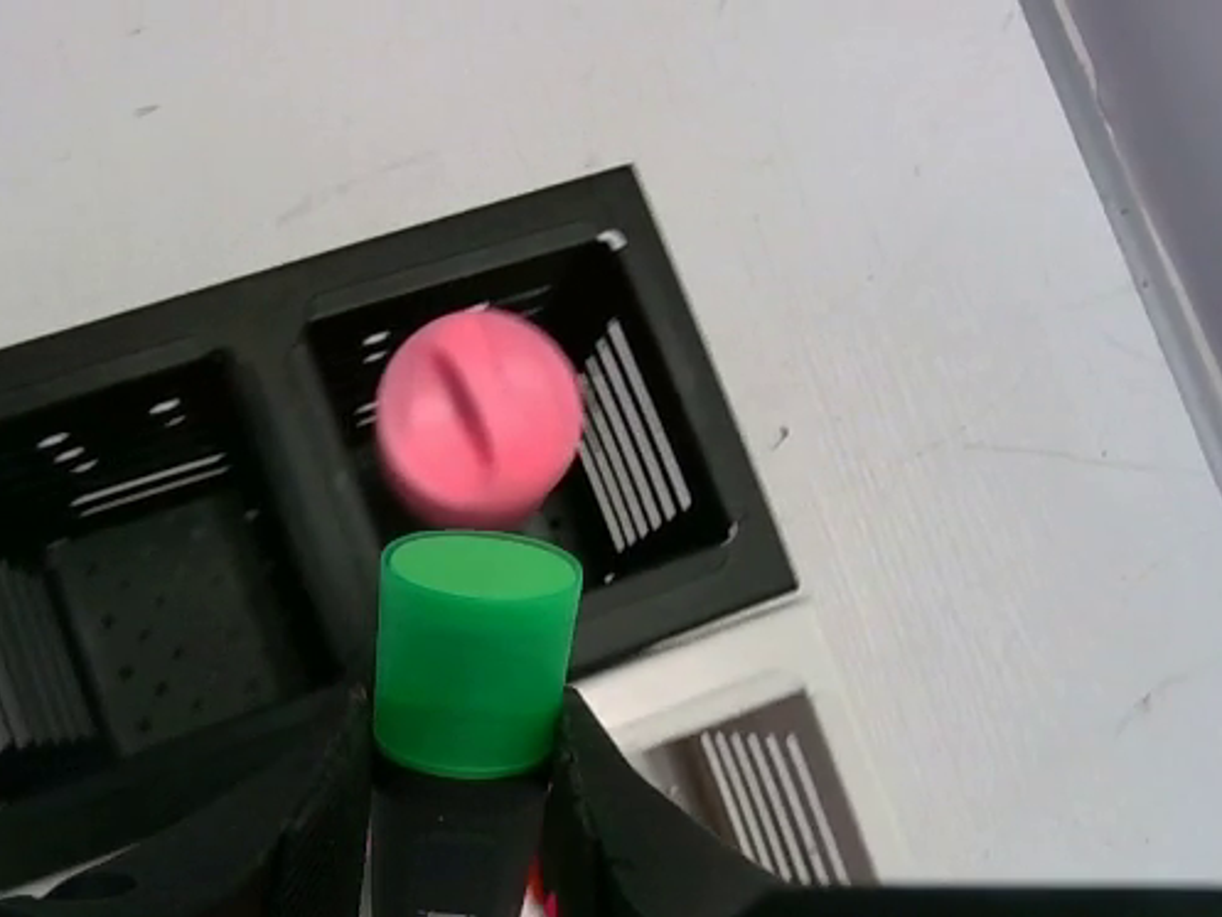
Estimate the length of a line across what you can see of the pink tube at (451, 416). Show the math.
Actual size ≈ 4.2 cm
Edges: (374, 416), (583, 416)
Apparent size = 583 - 374 = 209 px
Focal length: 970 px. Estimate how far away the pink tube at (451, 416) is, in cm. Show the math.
Distance = focal length · actual size / apparent size = 970 · 4.2 / 209 = 19.5 cm
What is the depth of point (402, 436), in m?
0.19
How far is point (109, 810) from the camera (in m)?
0.19
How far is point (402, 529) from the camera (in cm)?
21.3
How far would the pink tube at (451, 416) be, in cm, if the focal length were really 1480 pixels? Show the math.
Distance = focal length · actual size / apparent size = 1480 · 4.2 / 209 = 29.7 cm
